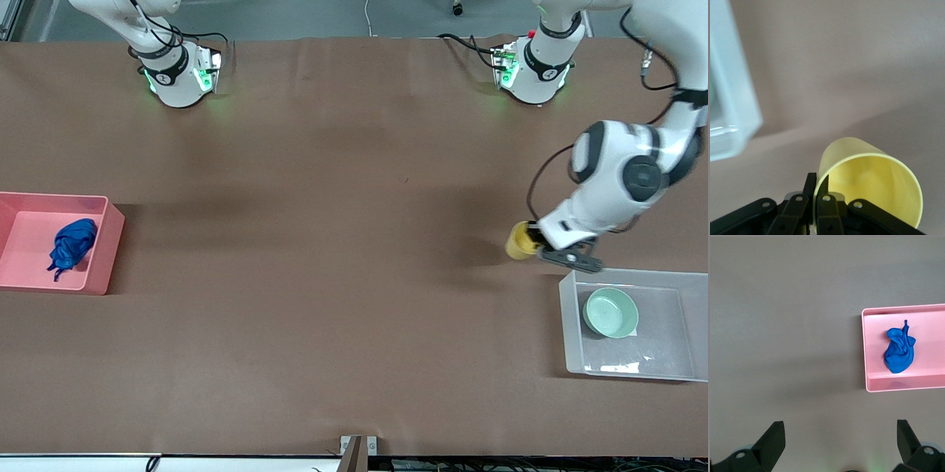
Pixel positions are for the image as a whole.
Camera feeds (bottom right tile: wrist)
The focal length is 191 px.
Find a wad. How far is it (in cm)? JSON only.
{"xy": [899, 350], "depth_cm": 58.8}
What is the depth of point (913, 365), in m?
0.648
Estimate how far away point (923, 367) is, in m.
0.649
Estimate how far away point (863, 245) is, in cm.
58.6
